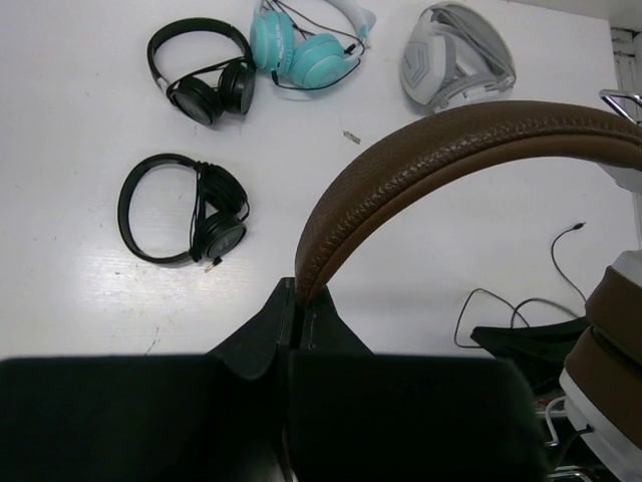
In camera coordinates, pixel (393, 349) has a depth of 58.4 centimeters.
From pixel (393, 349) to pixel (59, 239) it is 48.3 centimeters.
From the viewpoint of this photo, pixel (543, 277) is 66.0 centimeters away.
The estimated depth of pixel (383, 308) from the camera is 59.0 centimeters.
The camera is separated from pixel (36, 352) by 48.3 centimeters.
